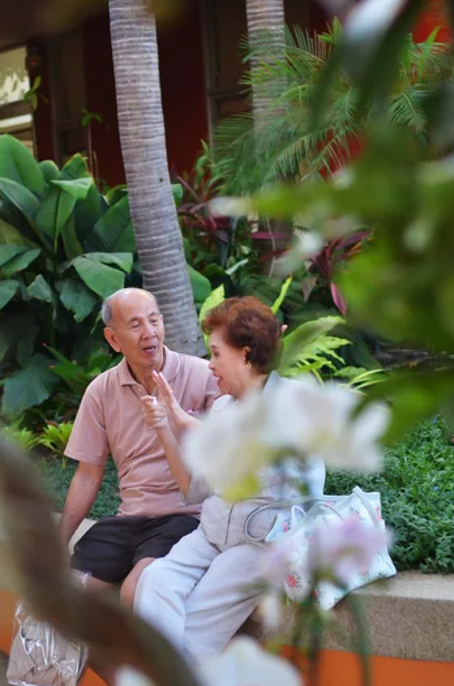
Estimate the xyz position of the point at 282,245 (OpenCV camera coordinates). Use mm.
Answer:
(370, -648, 7994)

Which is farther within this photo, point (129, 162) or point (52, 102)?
point (52, 102)

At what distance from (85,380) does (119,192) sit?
1762 millimetres

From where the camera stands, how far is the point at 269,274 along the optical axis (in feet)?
25.9

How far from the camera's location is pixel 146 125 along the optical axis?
7.06 metres

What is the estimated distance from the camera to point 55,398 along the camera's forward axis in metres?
7.19

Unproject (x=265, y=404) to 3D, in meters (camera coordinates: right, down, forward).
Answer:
(0.02, 0.03, 0.62)

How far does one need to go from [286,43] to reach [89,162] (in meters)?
6.93

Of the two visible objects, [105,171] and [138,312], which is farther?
[105,171]

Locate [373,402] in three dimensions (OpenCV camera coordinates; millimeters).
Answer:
(76, 31, 619)

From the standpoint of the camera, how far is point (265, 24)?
824 cm

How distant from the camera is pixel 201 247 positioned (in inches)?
334

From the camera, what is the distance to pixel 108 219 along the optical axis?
25.3ft

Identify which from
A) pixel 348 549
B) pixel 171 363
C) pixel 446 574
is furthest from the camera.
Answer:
pixel 171 363

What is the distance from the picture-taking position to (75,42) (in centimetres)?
1473

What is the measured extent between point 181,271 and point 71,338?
1019mm

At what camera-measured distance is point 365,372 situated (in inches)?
250

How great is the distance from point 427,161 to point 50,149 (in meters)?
15.1

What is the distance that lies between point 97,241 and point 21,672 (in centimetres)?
399

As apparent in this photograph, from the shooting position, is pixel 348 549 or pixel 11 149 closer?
pixel 348 549

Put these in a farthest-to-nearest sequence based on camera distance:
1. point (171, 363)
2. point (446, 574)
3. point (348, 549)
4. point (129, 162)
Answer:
point (129, 162) > point (171, 363) > point (446, 574) > point (348, 549)

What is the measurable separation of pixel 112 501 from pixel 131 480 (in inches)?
52.6

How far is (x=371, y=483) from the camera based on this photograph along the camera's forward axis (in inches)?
191
